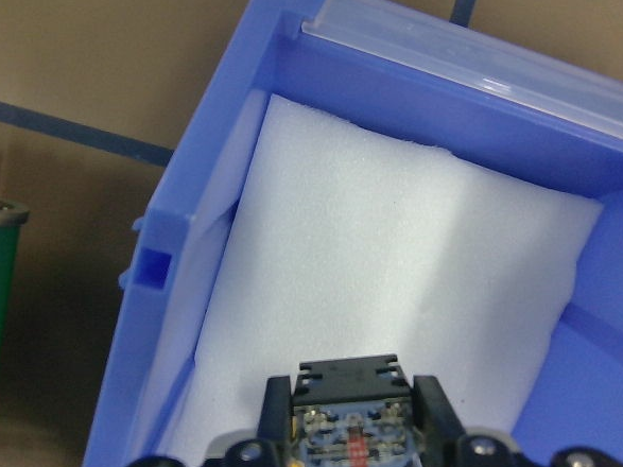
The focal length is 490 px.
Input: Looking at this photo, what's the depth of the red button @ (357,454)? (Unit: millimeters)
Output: About 142 mm from the camera.
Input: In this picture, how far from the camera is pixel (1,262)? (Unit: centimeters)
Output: That's 20.3 cm.
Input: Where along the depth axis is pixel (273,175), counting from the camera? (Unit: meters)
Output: Roughly 0.234 m from the viewpoint.
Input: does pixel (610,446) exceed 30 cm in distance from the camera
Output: No.
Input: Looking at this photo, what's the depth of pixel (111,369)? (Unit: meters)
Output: Maybe 0.134 m.
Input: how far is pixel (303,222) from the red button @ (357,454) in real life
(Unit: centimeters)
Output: I get 12.0 cm.
